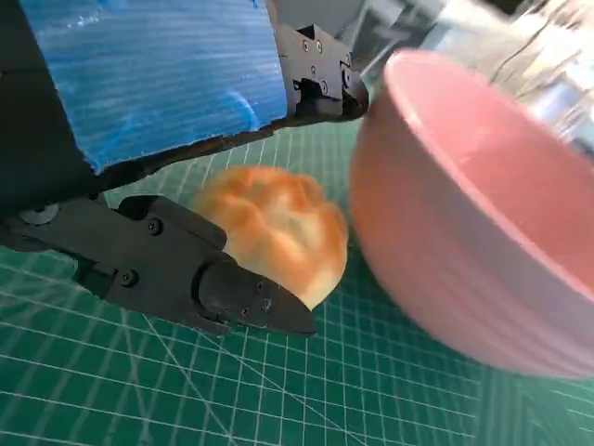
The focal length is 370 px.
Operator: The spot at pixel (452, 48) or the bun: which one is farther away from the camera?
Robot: the spot at pixel (452, 48)
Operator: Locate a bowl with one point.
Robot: (464, 233)
